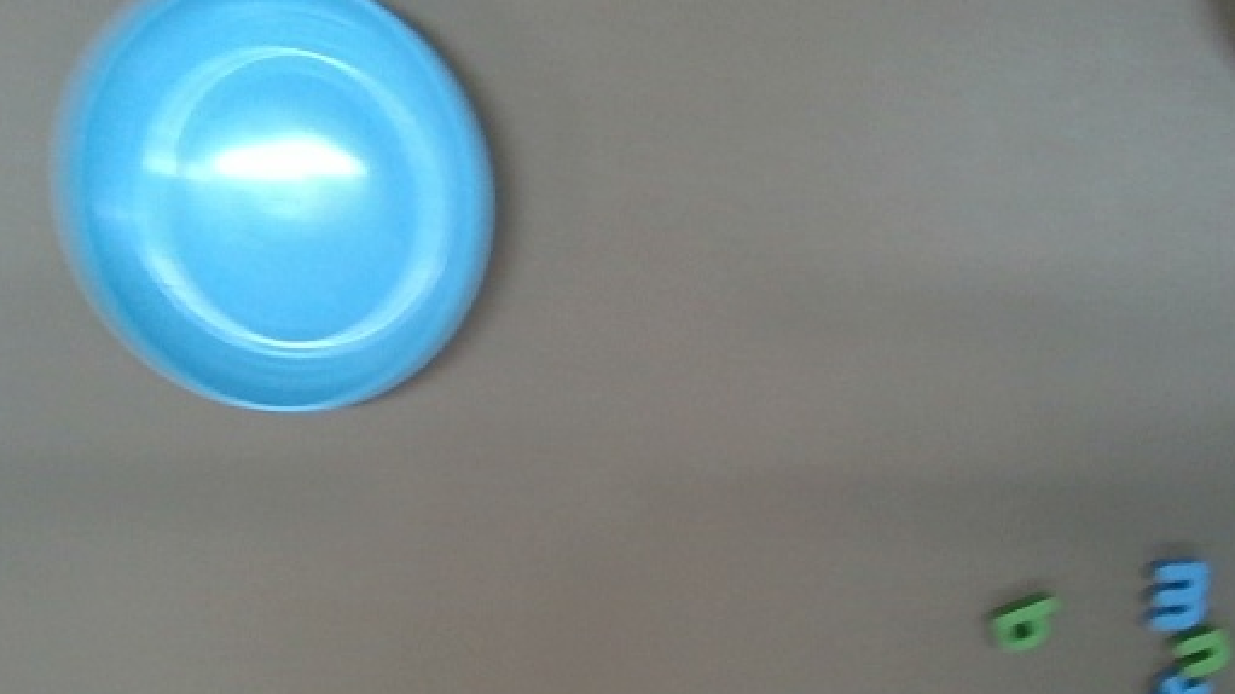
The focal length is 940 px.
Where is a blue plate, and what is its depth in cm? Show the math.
Pixel: (274, 172)
Edge pixels: (56, 189), (491, 189)
Span in pixels = 491 − 56 = 435 px
True span ≈ 20.4 cm
Distance from the camera = focal length × true span / span in pixels = 940 × 20.4 / 435 = 44.1 cm
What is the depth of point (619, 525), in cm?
48.9
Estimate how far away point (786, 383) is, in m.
0.47
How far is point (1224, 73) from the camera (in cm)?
42.4
